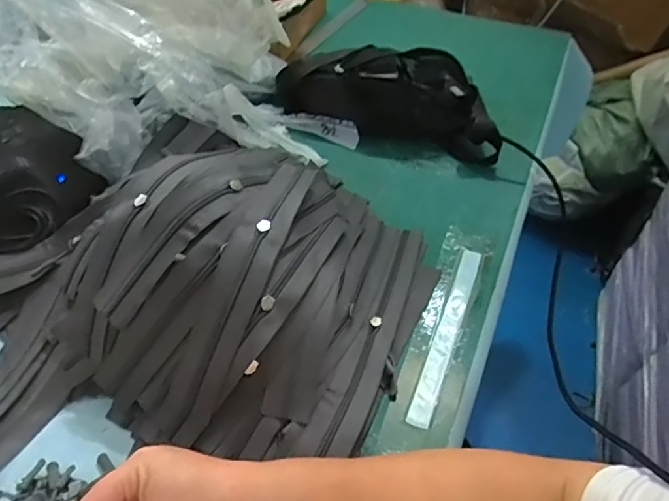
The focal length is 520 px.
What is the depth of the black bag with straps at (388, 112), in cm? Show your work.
Opposite edges: (276, 77), (500, 135)
True size ≈ 32.2 cm
Size in the image = sqrt((500 - 276)^2 + (135 - 77)^2) = 231 px
Depth = focal length * true size / size in the image = 520 * 32.2 / 231 = 72.5 cm
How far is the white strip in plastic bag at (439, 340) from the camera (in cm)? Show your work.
Opposite edges: (474, 251), (416, 428)
True size ≈ 17.8 cm
Size in the image = sqrt((474 - 416)^2 + (428 - 251)^2) = 186 px
Depth = focal length * true size / size in the image = 520 * 17.8 / 186 = 49.8 cm
